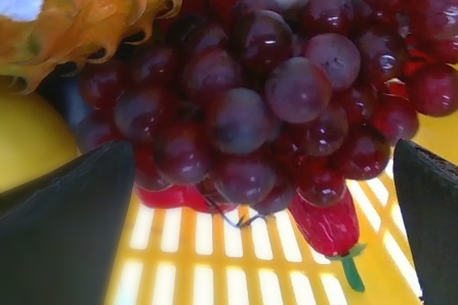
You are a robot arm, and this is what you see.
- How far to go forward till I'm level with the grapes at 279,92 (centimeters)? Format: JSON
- {"value_cm": 0.6}
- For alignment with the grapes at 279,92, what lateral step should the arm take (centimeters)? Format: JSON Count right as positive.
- {"right_cm": 0.5}
